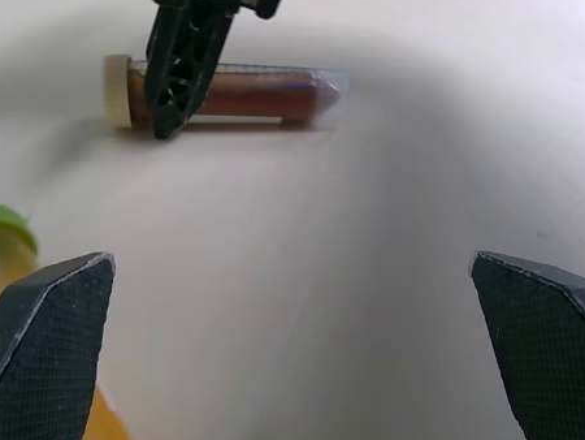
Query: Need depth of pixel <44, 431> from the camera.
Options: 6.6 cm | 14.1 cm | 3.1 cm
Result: 6.6 cm
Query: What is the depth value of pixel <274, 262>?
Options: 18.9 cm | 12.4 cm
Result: 18.9 cm
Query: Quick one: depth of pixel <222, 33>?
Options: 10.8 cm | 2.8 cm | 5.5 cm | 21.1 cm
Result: 21.1 cm
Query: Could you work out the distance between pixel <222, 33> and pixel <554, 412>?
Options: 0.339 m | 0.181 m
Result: 0.181 m
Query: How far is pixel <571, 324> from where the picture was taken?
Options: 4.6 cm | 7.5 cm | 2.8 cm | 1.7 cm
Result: 7.5 cm
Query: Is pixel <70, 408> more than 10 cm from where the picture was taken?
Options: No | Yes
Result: No
